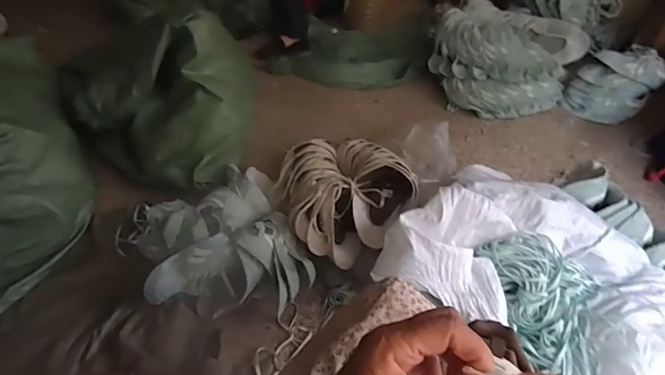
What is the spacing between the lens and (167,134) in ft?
3.91

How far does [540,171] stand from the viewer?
1338 millimetres

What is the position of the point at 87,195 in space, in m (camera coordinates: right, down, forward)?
(-0.647, 0.019, 1.105)

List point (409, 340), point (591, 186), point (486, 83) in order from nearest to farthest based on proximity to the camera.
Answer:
point (409, 340), point (591, 186), point (486, 83)

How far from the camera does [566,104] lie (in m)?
1.56

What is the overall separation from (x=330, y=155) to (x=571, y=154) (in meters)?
0.85

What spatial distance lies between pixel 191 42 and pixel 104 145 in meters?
0.42

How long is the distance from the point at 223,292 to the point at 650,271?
3.110 feet

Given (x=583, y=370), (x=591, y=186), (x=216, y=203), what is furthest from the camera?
(x=591, y=186)

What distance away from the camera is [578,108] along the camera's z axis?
1526 millimetres

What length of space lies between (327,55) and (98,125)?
962 millimetres

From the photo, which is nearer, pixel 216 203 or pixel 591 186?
pixel 216 203

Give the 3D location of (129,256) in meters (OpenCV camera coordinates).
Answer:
(-0.538, 0.180, 1.110)

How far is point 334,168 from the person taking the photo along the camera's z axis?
1.15m

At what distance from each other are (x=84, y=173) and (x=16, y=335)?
41.1cm

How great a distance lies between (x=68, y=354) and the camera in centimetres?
91.7

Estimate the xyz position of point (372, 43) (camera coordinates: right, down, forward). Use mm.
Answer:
(181, -653, 1874)

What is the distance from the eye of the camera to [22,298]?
1017 mm

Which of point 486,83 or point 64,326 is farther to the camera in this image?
point 486,83

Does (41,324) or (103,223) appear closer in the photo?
(41,324)

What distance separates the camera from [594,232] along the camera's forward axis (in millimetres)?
884

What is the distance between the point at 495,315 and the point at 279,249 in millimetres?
469

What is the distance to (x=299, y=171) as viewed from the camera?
3.818 ft
